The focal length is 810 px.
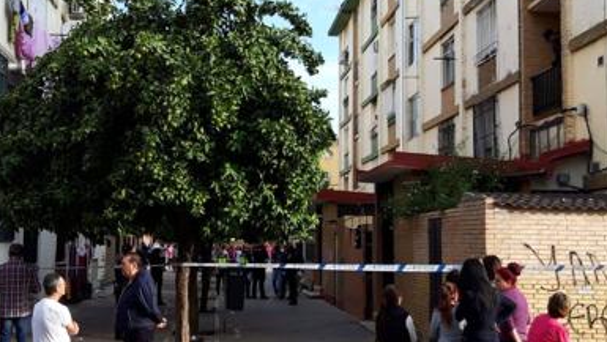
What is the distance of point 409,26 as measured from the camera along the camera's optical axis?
2848 centimetres

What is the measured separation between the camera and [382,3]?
32978mm

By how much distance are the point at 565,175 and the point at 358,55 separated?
23857 millimetres

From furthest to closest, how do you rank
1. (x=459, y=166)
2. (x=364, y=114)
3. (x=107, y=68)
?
(x=364, y=114), (x=459, y=166), (x=107, y=68)

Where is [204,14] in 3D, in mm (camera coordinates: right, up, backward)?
(-1190, 1865, -9727)

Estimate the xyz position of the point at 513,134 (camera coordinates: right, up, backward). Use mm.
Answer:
(4609, 791, -18327)

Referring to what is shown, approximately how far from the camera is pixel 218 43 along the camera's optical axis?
954 centimetres

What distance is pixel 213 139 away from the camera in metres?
9.24

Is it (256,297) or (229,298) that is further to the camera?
(256,297)

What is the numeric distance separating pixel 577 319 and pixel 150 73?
627cm

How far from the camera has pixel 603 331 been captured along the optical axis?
421 inches

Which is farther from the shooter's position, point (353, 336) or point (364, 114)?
point (364, 114)

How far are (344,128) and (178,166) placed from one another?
3394cm

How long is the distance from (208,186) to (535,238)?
14.5 feet

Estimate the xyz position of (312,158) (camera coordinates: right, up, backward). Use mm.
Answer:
(110, 149, -9758)

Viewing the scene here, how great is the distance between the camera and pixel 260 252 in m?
25.3

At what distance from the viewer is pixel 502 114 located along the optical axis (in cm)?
1919

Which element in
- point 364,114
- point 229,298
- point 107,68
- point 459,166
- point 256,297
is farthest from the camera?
point 364,114

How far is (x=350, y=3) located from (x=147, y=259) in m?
24.6

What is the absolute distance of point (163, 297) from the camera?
22279 millimetres

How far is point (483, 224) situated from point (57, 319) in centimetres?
569

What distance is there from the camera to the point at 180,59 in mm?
9046

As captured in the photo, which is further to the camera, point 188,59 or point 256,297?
point 256,297
